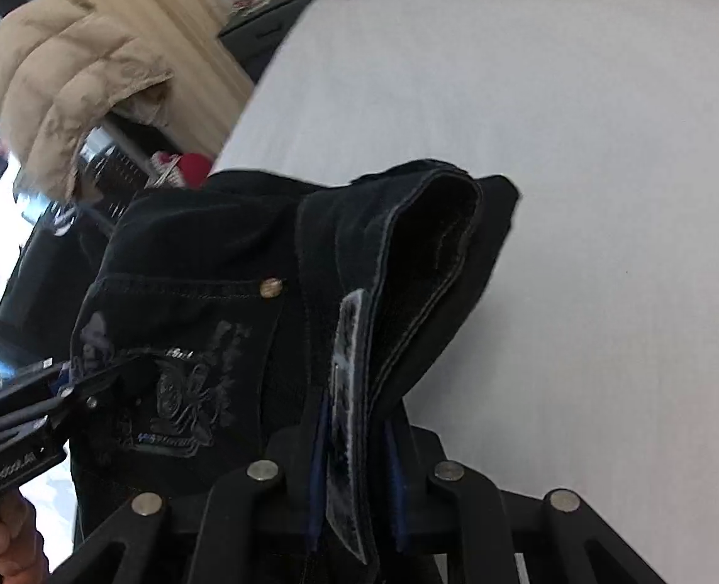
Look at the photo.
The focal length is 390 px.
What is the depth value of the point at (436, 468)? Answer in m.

0.078 metres

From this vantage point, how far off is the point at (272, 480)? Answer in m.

0.072 metres

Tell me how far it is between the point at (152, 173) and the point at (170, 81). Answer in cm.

30.4 centimetres

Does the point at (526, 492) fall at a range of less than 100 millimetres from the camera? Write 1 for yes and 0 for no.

0

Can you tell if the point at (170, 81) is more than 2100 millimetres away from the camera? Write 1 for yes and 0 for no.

0

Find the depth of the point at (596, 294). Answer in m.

0.202 metres

